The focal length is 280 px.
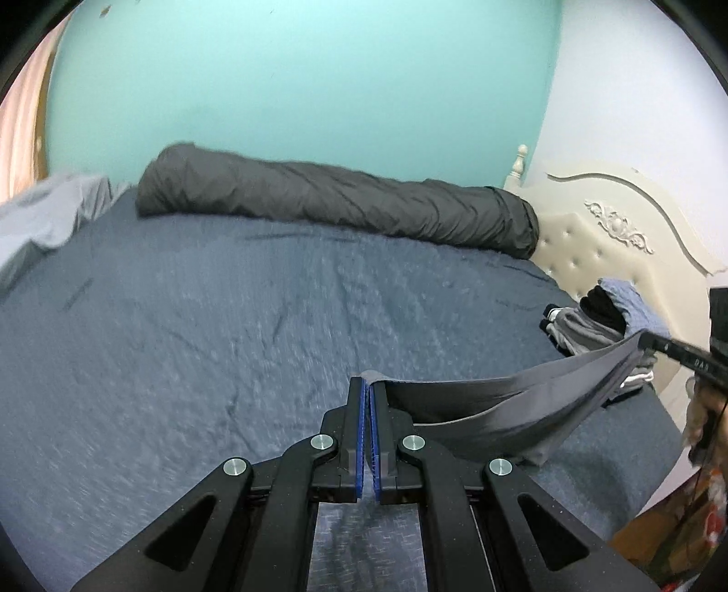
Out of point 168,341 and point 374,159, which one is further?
point 374,159

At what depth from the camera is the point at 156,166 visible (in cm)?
65.2

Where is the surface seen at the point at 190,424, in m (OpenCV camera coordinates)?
(-0.225, 0.161, 0.290)

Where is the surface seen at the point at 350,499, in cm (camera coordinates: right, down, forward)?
(-0.4, 5.3, 6.1)

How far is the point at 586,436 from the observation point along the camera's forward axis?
1.290 feet

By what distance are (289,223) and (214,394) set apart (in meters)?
0.662

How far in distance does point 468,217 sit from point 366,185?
1.381 ft

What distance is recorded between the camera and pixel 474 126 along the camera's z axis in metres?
1.097

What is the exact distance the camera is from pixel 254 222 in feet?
2.731

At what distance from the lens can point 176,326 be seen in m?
0.417

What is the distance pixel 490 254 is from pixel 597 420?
2.669 feet

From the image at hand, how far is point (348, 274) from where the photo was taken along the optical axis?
72.7cm

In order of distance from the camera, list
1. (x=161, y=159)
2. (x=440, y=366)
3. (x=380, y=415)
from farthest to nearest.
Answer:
(x=161, y=159)
(x=440, y=366)
(x=380, y=415)

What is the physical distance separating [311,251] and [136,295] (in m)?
0.476

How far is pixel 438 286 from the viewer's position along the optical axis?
0.788m

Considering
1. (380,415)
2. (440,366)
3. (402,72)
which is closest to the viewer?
(380,415)

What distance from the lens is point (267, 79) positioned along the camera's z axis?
2.673 ft

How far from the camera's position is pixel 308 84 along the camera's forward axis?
34.24 inches

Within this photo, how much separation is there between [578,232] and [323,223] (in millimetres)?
996

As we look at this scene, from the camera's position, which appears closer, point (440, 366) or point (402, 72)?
point (440, 366)

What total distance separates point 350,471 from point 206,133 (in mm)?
1222

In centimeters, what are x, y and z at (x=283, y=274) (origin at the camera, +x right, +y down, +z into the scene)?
(-18.7, -5.0, 64.1)

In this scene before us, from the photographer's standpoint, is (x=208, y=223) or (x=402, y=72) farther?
(x=402, y=72)
